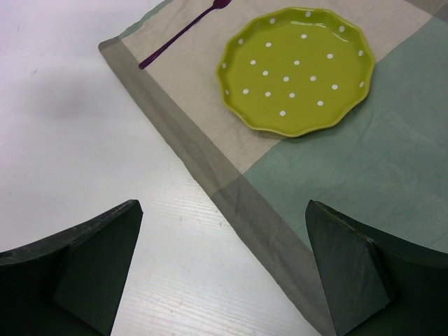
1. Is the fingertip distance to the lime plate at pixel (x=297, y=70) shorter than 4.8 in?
No
